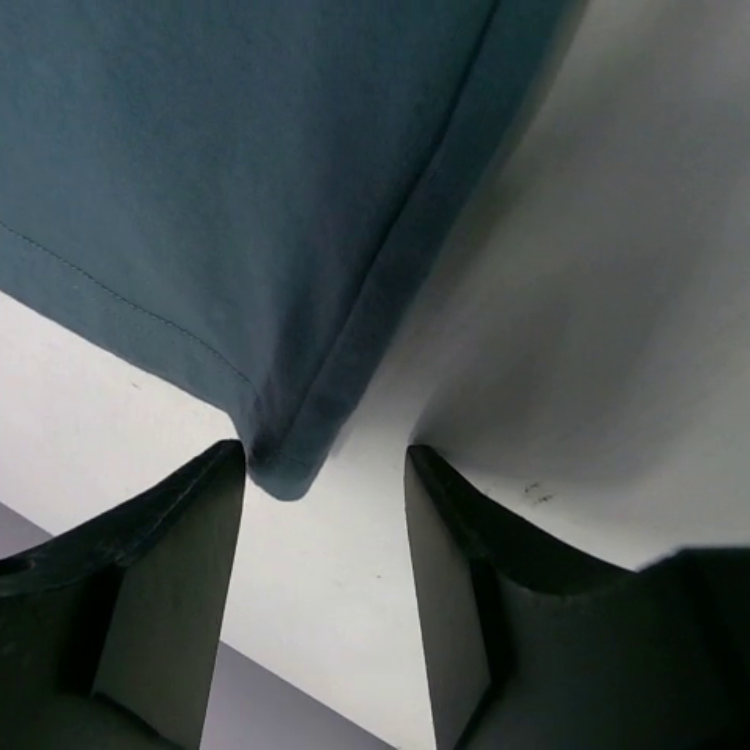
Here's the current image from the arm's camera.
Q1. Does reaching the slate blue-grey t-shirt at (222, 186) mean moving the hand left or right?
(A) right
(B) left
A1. (B) left

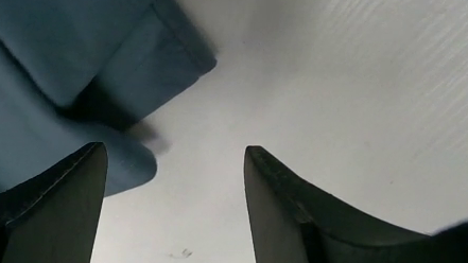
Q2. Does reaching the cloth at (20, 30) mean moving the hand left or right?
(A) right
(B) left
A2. (B) left

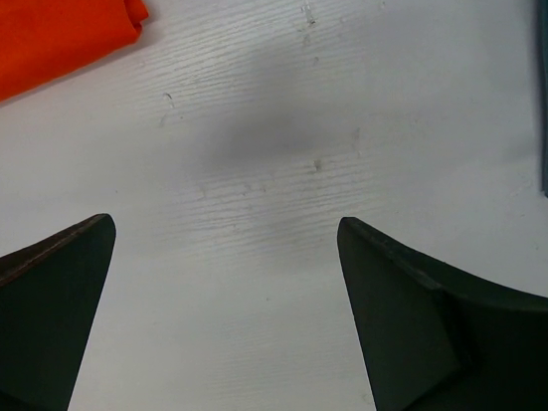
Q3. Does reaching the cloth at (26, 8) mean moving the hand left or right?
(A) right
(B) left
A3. (B) left

